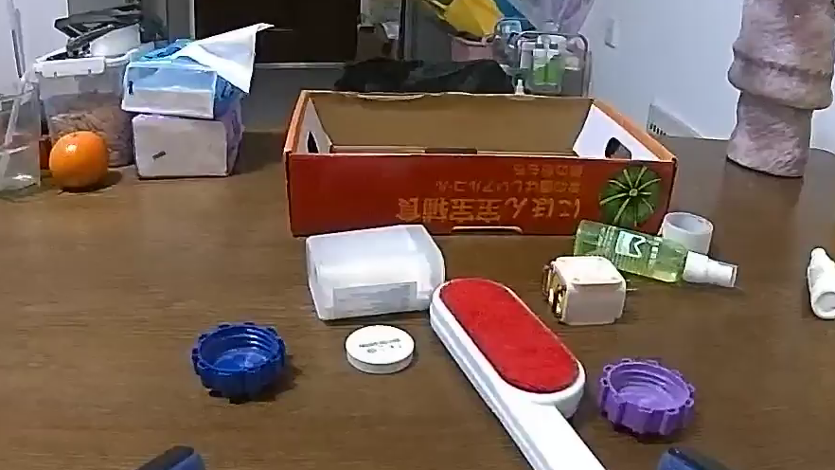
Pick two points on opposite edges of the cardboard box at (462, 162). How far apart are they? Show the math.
True span ≈ 32.0 cm
Endpoints: (285, 163), (675, 162)
Span in pixels = √((675 - 285)² + (163 - 162)²) = 390 px
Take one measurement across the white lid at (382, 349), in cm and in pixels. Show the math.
True span ≈ 4.0 cm
Endpoints: (346, 349), (414, 349)
Span in pixels = 414 - 346 = 68 px
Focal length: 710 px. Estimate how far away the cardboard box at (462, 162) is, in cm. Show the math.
Depth = focal length × true span / span in pixels = 710 × 32.0 / 390 = 58.3 cm
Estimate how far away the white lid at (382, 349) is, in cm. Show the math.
Depth = focal length × true span / span in pixels = 710 × 4.0 / 68 = 41.8 cm
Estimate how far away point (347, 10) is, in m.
4.650
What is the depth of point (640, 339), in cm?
45.2
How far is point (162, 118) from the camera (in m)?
0.649
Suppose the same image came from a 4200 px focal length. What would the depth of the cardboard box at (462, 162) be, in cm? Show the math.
Depth = focal length × true span / span in pixels = 4200 × 32.0 / 390 = 344.6 cm
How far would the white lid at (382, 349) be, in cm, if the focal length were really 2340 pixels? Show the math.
Depth = focal length × true span / span in pixels = 2340 × 4.0 / 68 = 137.6 cm
